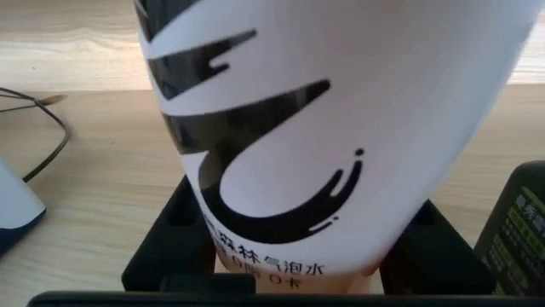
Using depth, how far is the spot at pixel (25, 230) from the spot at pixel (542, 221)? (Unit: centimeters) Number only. 30.8
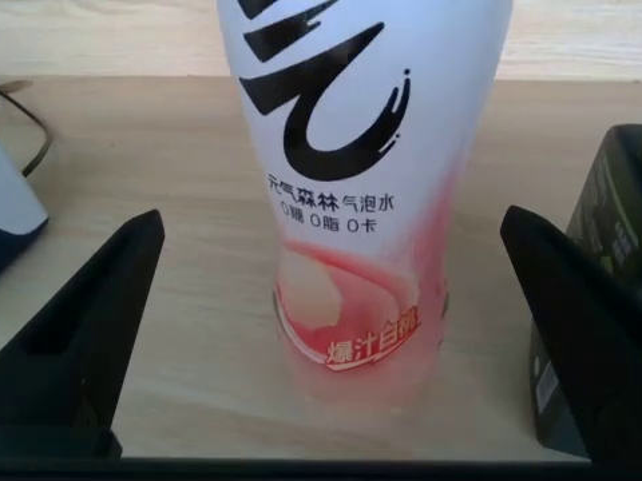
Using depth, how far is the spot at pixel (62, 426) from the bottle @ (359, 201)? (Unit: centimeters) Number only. 7.4
